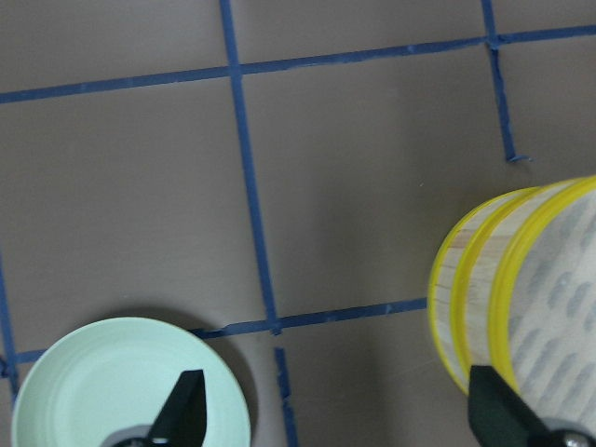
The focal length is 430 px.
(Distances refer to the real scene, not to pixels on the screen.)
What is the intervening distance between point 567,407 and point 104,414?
38.1cm

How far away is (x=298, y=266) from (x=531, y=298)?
7.55 inches

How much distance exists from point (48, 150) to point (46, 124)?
25 mm

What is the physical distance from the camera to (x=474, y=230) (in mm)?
358

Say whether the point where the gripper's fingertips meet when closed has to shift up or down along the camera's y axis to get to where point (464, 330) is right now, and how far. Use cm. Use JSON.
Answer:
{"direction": "down", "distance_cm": 2.4}

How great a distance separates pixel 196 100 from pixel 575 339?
373mm

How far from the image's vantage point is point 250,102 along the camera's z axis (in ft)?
1.34

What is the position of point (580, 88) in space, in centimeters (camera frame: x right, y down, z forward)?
(27.1, -13.2, 41.6)

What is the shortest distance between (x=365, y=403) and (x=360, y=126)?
258 millimetres

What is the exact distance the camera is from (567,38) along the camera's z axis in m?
0.42

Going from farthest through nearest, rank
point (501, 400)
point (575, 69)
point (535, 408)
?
point (575, 69) > point (535, 408) > point (501, 400)

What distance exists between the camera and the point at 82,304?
0.40 meters

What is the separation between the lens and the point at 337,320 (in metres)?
0.40

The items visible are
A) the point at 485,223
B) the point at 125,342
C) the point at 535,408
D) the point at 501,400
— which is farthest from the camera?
the point at 125,342

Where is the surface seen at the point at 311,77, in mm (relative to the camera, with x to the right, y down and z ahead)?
(10, -140, 410)

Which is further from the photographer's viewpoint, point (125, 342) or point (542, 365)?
point (125, 342)

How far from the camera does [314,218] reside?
0.40 metres

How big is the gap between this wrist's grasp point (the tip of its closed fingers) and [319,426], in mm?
268

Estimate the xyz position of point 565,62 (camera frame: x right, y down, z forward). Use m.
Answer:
(0.257, -0.157, 0.417)

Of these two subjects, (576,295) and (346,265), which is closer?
(576,295)

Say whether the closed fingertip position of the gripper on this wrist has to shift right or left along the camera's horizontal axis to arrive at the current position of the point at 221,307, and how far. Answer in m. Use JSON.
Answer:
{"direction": "left", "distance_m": 0.086}

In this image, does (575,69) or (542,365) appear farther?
(575,69)

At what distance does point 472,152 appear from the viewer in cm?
41.0

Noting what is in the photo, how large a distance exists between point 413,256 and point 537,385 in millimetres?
142

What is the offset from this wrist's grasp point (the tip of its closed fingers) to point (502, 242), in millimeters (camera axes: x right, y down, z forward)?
(138, -45, 162)

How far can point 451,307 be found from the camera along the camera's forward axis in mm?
345

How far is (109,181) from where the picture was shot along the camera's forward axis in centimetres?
40.1
